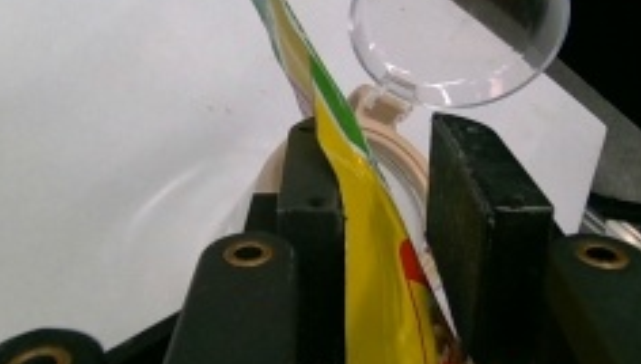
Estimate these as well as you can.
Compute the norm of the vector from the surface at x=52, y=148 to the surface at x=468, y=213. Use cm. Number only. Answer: 25
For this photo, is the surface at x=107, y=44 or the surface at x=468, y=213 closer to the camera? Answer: surface at x=468, y=213
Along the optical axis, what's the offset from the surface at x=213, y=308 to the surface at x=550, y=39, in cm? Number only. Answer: 15
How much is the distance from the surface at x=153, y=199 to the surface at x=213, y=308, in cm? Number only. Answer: 24
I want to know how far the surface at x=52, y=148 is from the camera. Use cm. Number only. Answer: 28
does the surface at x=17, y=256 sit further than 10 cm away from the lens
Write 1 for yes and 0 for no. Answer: 1
